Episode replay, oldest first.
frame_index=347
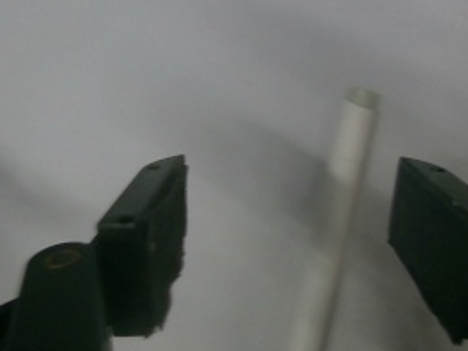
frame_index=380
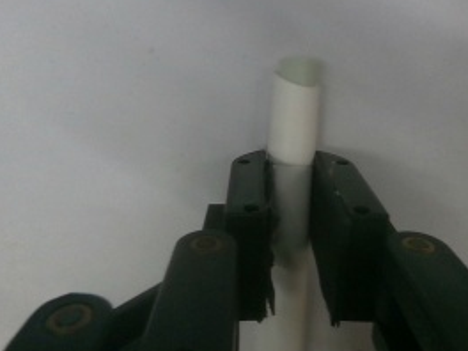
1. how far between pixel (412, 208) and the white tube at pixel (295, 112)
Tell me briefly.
Around 0.05 m, point to point.
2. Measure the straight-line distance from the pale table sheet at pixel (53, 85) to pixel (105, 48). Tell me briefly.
Straight line: 0.02 m.
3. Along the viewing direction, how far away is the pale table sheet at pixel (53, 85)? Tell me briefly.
The camera is 0.11 m from the pale table sheet at pixel (53, 85).
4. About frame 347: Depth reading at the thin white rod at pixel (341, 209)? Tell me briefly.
About 0.15 m.
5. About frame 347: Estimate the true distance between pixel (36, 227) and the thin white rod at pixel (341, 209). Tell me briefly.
Close to 0.14 m.
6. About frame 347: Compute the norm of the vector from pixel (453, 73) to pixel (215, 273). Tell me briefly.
I'd say 0.12 m.
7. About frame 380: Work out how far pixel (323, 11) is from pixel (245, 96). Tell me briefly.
0.03 m or so.
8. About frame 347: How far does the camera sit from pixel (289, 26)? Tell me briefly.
Approximately 0.16 m.
